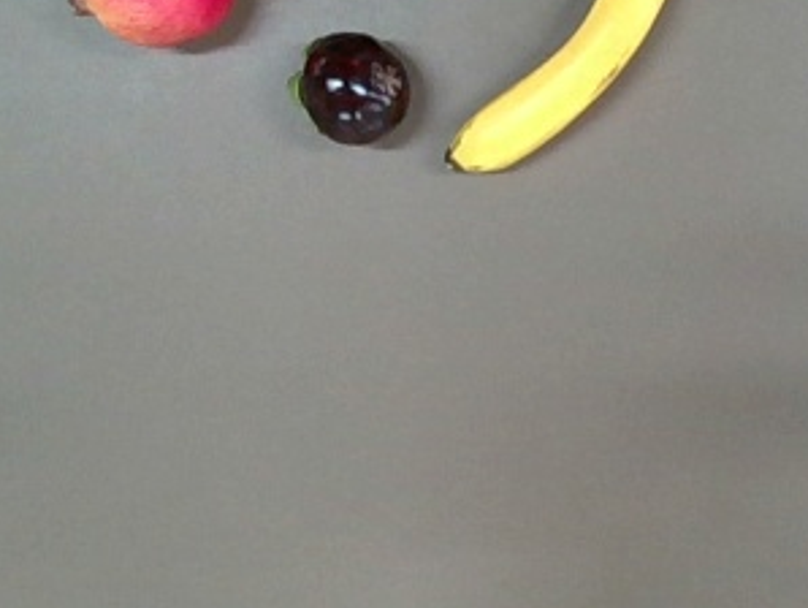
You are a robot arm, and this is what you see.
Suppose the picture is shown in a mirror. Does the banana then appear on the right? no
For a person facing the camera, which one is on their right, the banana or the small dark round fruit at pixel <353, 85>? the small dark round fruit
